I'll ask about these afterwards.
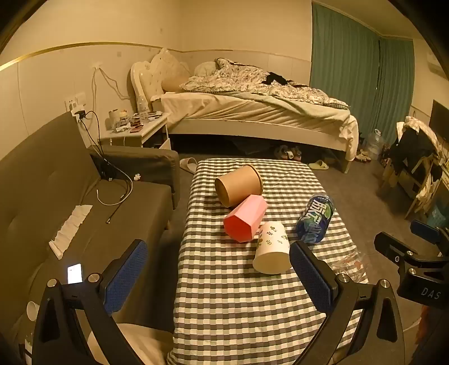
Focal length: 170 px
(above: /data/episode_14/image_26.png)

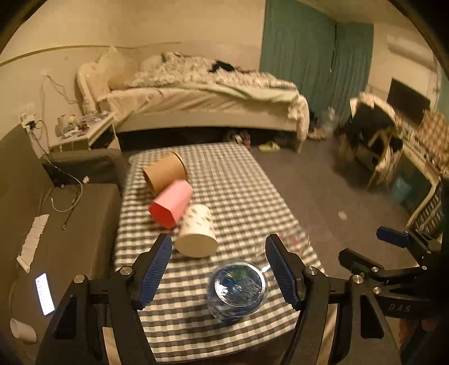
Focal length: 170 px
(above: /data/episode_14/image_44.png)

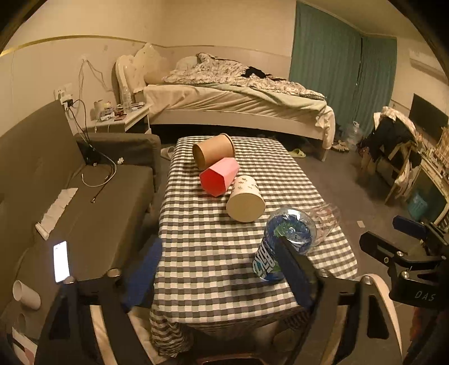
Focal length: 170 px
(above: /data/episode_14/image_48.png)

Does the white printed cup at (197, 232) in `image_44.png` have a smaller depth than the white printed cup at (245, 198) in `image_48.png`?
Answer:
Yes
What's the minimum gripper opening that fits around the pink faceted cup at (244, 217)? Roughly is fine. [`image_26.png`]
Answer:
Around 2 inches
